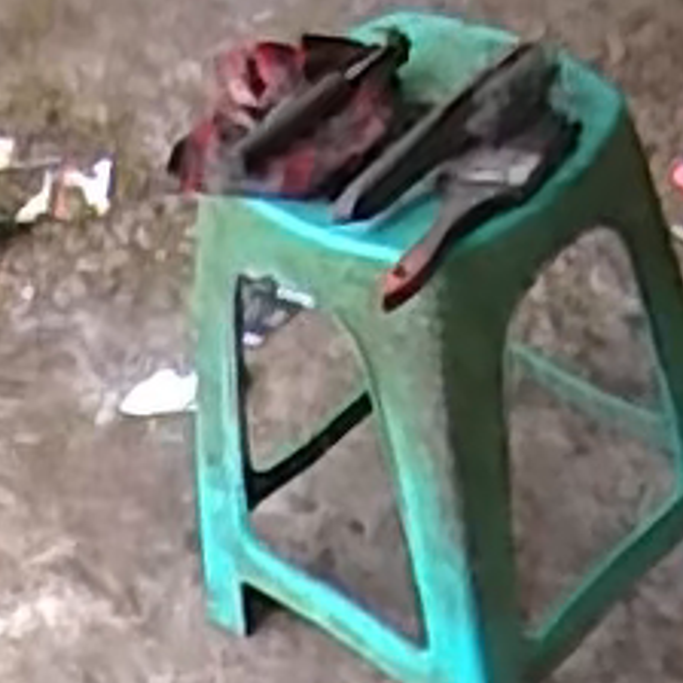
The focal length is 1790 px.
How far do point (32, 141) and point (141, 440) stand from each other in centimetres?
52.0

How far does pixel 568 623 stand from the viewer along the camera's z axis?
52.99 inches

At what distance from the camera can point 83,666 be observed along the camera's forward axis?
146.2 cm

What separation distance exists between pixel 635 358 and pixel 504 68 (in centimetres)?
52.2

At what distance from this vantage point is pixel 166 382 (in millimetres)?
1695

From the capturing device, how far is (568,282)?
1.65 metres

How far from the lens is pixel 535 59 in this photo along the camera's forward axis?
1.15m

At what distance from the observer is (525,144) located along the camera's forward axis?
1110 mm

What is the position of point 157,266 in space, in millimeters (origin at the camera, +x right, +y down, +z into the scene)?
(-182, -74, 1813)

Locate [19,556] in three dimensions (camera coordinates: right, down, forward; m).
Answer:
(-0.276, 0.186, 1.573)

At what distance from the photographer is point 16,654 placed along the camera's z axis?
1.49 metres

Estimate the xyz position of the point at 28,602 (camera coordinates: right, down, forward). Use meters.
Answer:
(-0.262, 0.221, 1.537)

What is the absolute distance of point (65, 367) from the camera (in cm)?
174.2

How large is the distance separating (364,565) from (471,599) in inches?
12.33

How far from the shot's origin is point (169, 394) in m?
1.70
